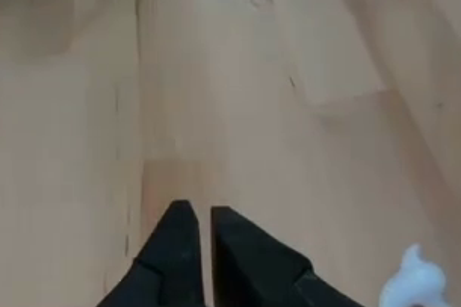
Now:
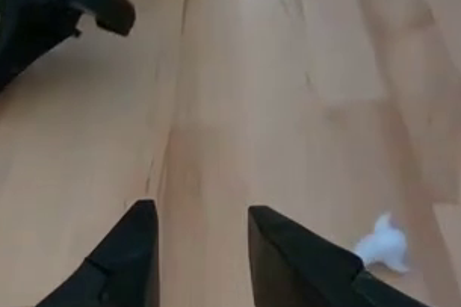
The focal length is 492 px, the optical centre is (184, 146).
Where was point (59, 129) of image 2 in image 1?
[17, 192]
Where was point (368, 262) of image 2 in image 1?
[401, 305]
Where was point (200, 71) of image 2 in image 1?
[166, 91]
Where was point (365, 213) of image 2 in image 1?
[386, 240]
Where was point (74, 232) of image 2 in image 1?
out of view
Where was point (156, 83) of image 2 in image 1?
[119, 115]
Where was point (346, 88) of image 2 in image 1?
[336, 82]
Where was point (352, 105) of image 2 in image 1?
[347, 102]
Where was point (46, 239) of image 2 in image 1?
out of view
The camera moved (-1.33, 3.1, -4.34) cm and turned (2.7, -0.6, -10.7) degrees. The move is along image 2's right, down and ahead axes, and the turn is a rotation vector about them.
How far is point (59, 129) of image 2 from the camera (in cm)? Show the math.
Same point in image 1: (17, 192)
Lens distortion: small
Without the rotation = (17, 192) rotated by (-2.7, 0.6, 10.7) degrees = (14, 184)
Disparity in y = 184 - 129 = 55 px
Pixels from centre = 184 - 146 = 38 px
Depth = (focal length × move down - pixels from centre × move ahead) / disparity = (492 × 3.1 - 38 × (-4.34)) / 55 = (1525.2 - (-164.92)) / 55 = 1690.12 / 55 = 30.7 cm
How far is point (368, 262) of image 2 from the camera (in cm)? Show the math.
Same point in image 1: (401, 305)
Lens distortion: small
Without the rotation = (401, 305) rotated by (-2.7, 0.6, 10.7) degrees = (375, 371)
Disparity in y = 371 - 262 = 109 px
Pixels from centre = 371 - 146 = 225 px
Depth = (focal length × move down - pixels from centre × move ahead) / disparity = (492 × 3.1 - 225 × (-4.34)) / 109 = (1525.2 - (-976.5)) / 109 = 2501.7 / 109 = 23.0 cm
